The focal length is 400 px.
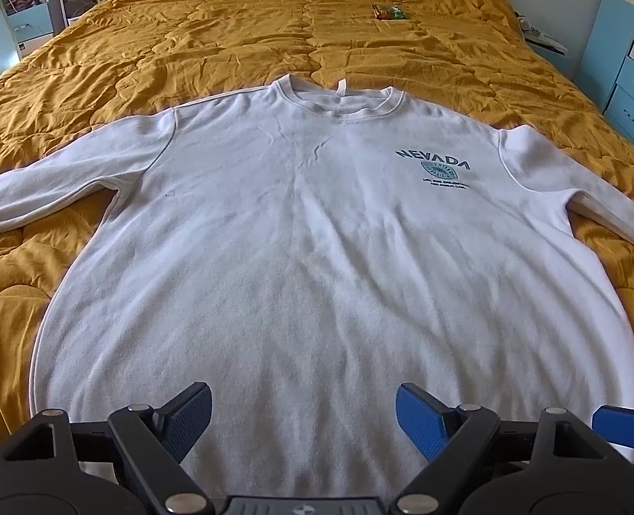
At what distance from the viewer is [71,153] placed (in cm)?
43.8

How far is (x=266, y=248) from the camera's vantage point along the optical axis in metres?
0.307

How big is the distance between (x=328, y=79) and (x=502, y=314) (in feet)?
1.599

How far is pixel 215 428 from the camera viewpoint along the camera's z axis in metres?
0.216

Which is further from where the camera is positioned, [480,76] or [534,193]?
[480,76]

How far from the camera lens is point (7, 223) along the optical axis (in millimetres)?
337

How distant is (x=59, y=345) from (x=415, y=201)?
33.8 centimetres

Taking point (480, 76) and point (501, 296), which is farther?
point (480, 76)

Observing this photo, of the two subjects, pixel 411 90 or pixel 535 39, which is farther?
pixel 535 39

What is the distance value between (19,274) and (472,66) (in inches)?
36.28

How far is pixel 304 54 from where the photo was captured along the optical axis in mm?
698

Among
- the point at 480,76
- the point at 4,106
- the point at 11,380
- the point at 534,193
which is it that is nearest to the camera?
the point at 11,380

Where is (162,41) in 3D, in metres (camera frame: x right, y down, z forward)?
(-0.360, -0.528, 0.794)

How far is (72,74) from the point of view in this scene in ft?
2.087

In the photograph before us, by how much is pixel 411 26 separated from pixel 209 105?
79.4cm

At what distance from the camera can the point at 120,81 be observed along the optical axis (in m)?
0.599

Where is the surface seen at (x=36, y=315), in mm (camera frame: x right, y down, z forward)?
(-218, 40, 249)

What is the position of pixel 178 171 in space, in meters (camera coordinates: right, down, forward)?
(-0.149, -0.096, 0.407)

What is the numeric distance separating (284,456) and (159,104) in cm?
52.6

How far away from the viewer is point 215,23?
0.887 m

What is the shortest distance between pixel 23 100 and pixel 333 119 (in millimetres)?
602

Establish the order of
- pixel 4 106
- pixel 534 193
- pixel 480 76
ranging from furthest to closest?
pixel 480 76 > pixel 4 106 > pixel 534 193

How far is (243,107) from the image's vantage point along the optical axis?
527mm
